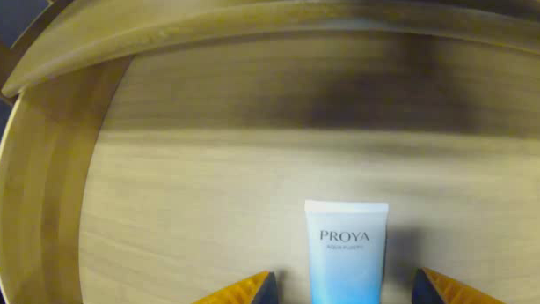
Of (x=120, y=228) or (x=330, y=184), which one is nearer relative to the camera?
(x=330, y=184)

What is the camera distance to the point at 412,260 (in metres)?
0.13

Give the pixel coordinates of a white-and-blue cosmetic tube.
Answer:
(346, 285)

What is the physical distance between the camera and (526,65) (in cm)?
14.8

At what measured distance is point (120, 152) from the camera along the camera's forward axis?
22.3cm

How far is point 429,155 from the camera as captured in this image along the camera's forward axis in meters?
0.15

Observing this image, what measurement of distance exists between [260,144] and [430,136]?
109mm

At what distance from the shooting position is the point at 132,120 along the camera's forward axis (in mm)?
234

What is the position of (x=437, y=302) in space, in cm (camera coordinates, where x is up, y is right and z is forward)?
(-7.7, 6.8, 9.1)

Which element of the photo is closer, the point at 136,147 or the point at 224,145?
the point at 224,145

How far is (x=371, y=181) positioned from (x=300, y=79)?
0.10 m

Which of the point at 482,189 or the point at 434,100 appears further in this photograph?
the point at 434,100

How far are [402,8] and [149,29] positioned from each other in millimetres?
89

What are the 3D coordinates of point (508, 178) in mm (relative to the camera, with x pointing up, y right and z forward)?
(-17, 143, 127)

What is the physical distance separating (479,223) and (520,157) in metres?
0.06

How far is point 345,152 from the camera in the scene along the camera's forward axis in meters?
0.17

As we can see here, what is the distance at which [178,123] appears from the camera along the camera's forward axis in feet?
0.70

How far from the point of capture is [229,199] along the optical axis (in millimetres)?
177
